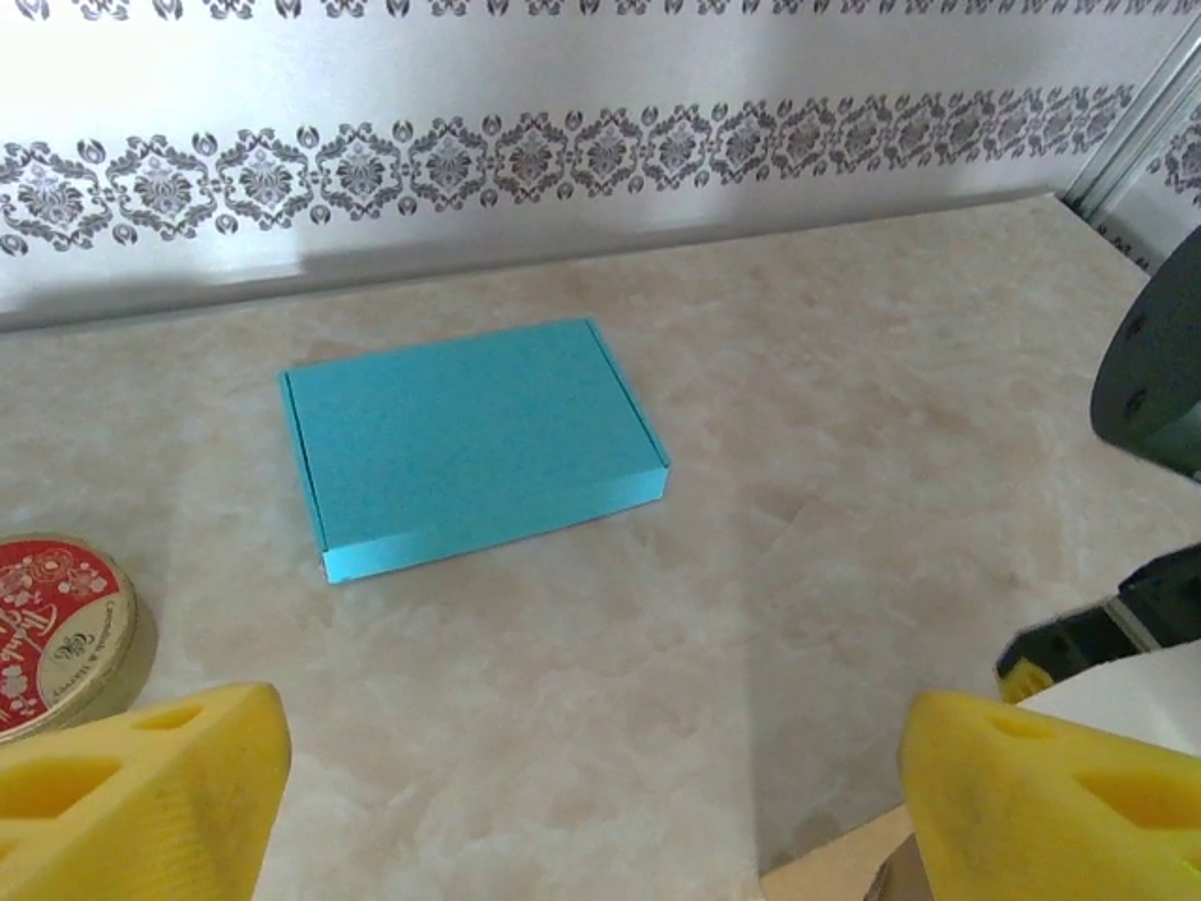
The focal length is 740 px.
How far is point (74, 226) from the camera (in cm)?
44.5
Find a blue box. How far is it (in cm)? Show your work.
Location: (477, 442)
Edges: (300, 479), (637, 402)
Apparent span = sqrt((637 - 300)^2 + (479 - 402)^2) = 346 px
True span: about 19.8 cm
Distance = focal length * true span / apparent span = 740 * 19.8 / 346 = 42.3 cm
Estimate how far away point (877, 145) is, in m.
0.642
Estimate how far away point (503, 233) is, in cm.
56.8
